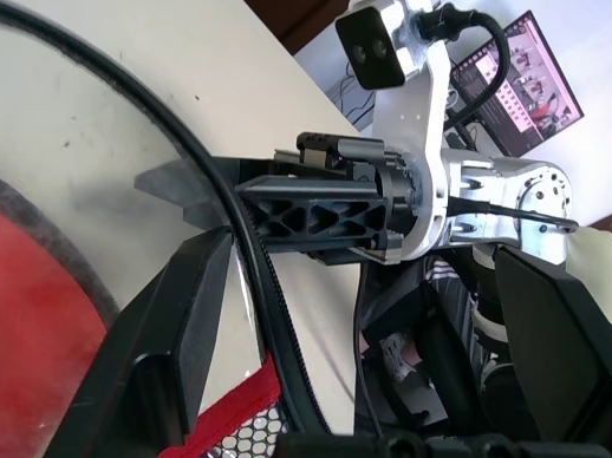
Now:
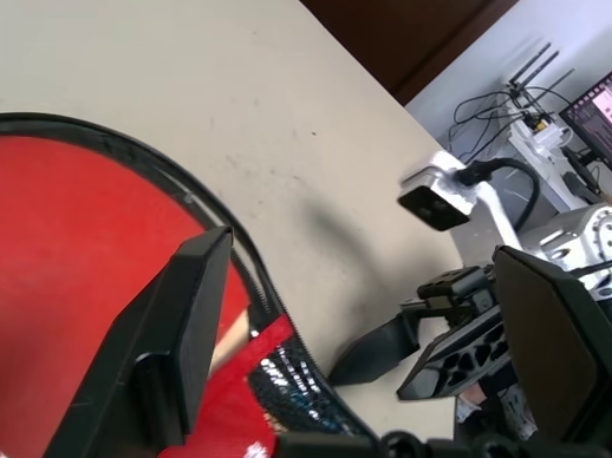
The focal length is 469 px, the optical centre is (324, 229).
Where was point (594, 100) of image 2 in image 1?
[477, 64]
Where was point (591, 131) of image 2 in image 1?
[472, 93]
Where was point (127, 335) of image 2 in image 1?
on the gripper
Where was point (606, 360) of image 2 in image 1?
on the gripper
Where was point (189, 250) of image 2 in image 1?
on the gripper
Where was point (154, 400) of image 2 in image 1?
on the gripper
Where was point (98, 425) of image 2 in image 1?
on the gripper
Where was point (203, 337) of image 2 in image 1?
on the gripper
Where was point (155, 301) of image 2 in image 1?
on the gripper
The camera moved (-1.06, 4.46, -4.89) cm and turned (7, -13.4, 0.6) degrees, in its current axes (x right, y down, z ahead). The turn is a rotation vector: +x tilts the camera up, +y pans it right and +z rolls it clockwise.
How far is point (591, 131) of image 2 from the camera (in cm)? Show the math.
In image 1: (472, 93)
Lens distortion: small
Corrected for the turn = (472, 93) rotated by (-7, 13.4, -0.6) degrees = (597, 140)
Disparity in y = 140 - 131 = 9 px, too small to triangulate
Depth ≈ 184.5 cm
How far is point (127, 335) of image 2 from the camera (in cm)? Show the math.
In image 1: it moves with the camera, so can't triangulate
Depth ≈ 8.1 cm
